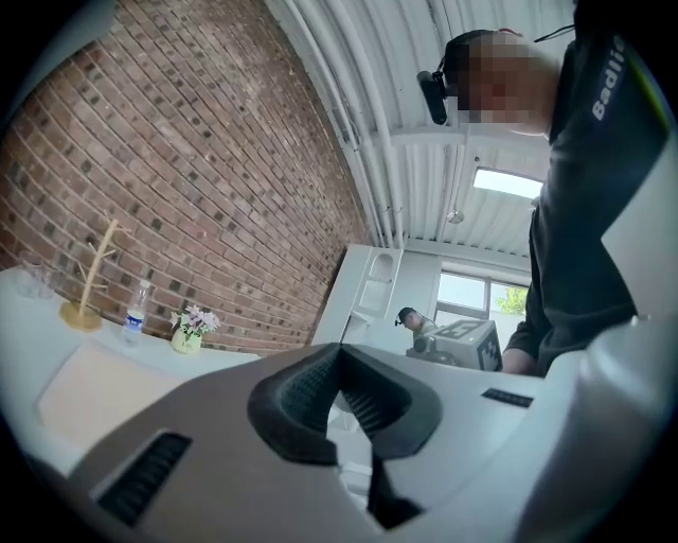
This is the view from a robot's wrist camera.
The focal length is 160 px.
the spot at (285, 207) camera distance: 37 in.
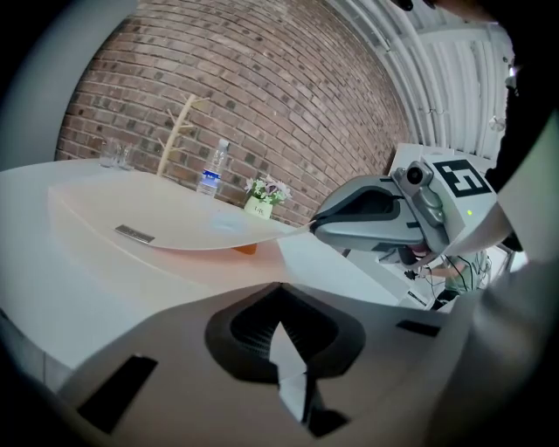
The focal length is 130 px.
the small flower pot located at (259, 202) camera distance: 22 in.
